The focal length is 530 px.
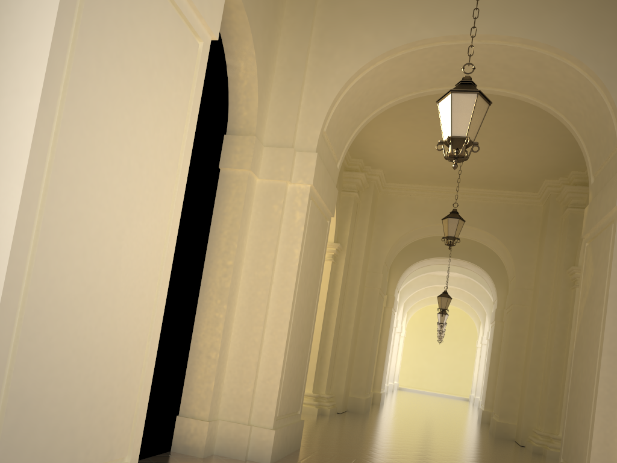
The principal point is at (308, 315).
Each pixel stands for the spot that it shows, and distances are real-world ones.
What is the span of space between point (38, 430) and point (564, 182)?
13.3 meters

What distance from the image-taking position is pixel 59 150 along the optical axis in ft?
8.34

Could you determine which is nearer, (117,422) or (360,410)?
(117,422)

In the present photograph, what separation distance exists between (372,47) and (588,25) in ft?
8.36

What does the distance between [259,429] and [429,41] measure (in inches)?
211

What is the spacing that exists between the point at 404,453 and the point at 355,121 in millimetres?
5436

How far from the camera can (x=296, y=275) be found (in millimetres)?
6740

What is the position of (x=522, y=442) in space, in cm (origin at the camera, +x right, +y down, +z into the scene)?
(519, 308, 1279)

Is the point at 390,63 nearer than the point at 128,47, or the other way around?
the point at 128,47

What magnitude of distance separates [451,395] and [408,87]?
99.7ft

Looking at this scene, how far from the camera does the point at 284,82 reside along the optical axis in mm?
6956

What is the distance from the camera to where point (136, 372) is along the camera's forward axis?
3.45 metres

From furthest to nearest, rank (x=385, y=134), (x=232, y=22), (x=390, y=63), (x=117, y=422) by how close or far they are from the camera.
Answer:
(x=385, y=134) → (x=390, y=63) → (x=232, y=22) → (x=117, y=422)

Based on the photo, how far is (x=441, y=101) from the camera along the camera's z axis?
4.91m

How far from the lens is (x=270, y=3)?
6.56m

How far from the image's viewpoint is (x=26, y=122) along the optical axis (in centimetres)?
239

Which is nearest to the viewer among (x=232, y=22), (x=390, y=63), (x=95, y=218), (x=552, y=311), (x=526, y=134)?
(x=95, y=218)

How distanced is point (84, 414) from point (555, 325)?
1164cm

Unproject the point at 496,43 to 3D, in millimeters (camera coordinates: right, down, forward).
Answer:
(2364, -3432, 6646)

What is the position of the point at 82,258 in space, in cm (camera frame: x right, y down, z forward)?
(-120, -30, 280)

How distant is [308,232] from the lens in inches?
277

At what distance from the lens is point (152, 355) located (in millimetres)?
3611

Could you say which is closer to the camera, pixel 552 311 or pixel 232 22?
pixel 232 22
